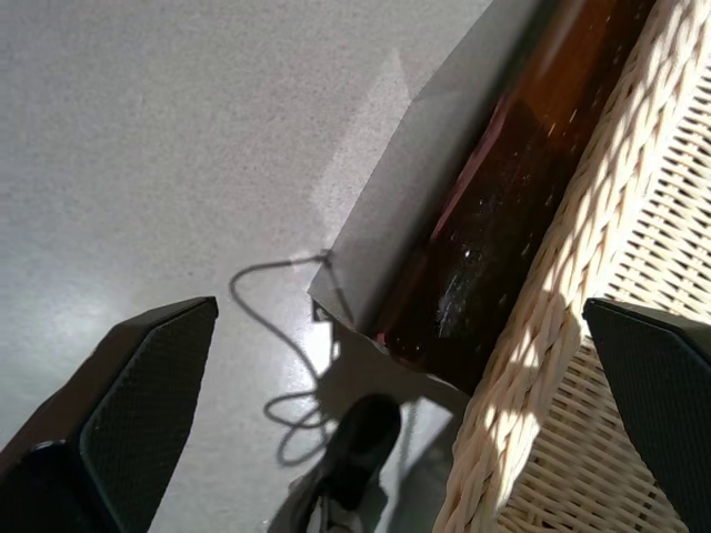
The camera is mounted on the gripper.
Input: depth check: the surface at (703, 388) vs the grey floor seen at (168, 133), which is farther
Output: The more distant is the grey floor seen at (168, 133).
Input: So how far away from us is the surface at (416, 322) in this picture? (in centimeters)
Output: Depth: 17.9 centimeters.
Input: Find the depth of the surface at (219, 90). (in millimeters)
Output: It's about 547 millimeters away.
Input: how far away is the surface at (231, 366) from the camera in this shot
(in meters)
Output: 0.528 meters from the camera.
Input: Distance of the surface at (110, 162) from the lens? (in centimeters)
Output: 54.2 centimeters.
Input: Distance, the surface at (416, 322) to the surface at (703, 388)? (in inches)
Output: Approximately 4.5 inches.
